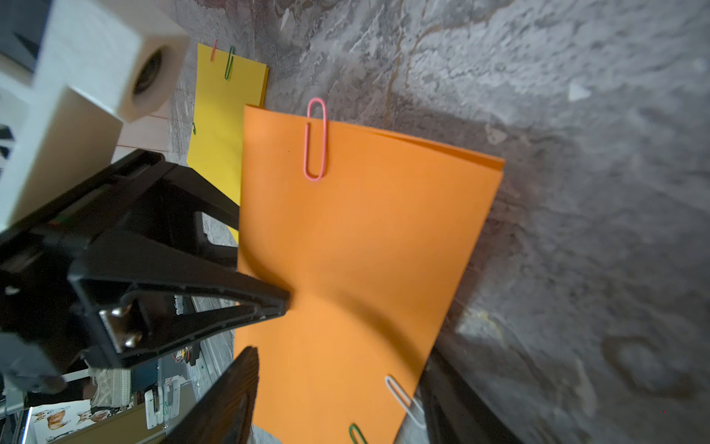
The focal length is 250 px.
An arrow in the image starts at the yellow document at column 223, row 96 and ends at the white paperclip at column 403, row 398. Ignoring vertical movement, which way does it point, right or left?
right
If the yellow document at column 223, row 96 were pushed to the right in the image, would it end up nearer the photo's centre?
yes
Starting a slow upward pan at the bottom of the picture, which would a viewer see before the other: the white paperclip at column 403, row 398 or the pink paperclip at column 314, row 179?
the white paperclip
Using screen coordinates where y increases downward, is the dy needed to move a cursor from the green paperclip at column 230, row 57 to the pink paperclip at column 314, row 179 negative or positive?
positive
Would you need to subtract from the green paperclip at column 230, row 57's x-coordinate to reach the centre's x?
no
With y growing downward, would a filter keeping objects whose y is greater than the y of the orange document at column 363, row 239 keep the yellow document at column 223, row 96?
no
